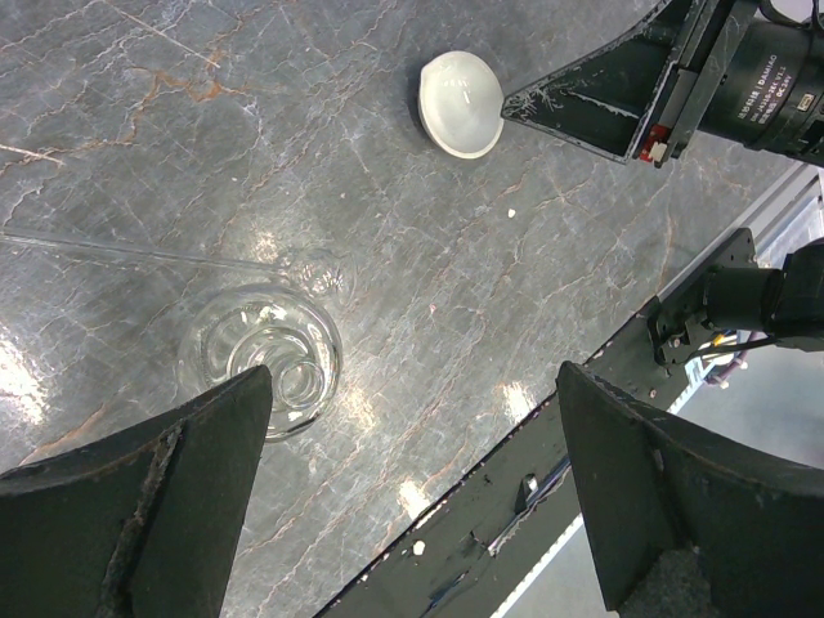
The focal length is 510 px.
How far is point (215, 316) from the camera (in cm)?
26.8
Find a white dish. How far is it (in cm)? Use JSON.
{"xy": [461, 95], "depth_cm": 32.6}
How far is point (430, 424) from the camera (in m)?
0.352
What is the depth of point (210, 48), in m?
0.257
